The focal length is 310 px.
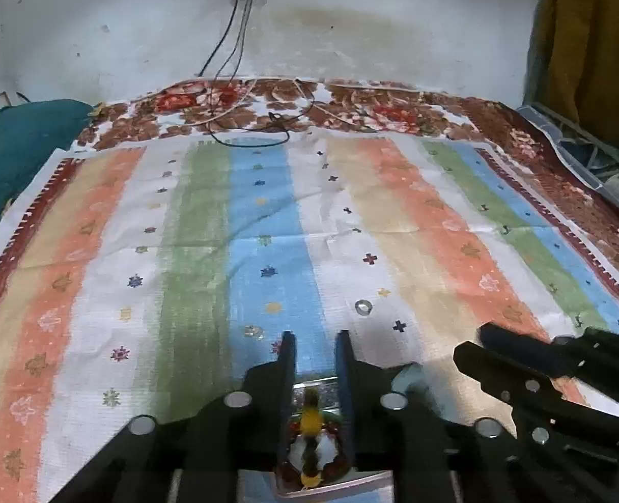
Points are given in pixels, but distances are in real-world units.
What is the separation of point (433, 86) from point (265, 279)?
105.7 cm

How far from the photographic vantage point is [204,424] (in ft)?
0.212

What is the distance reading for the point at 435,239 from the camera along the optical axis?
489 millimetres

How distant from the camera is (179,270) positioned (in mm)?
400

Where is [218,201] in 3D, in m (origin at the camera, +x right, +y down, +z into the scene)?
(-0.158, -0.088, 0.524)

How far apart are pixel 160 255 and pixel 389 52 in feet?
3.270

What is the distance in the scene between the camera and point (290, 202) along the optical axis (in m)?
0.532

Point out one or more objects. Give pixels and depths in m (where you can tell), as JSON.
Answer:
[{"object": "red bracelet", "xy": [336, 467]}, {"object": "yellow-and-dark bead bracelet", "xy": [311, 426]}, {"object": "striped bedsheet", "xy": [208, 246], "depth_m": 0.441}]

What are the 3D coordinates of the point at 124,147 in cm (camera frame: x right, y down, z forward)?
(-47.7, -27.2, 67.6)

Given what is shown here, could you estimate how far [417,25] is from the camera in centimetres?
84.8

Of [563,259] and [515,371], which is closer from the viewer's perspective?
[515,371]

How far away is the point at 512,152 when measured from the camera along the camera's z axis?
894 millimetres

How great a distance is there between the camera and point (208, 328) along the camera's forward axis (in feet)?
1.098

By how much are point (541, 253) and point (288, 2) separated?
982mm

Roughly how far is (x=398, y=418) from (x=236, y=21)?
107.1 cm

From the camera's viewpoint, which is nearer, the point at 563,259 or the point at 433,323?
the point at 433,323

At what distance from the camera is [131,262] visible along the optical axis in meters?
0.398
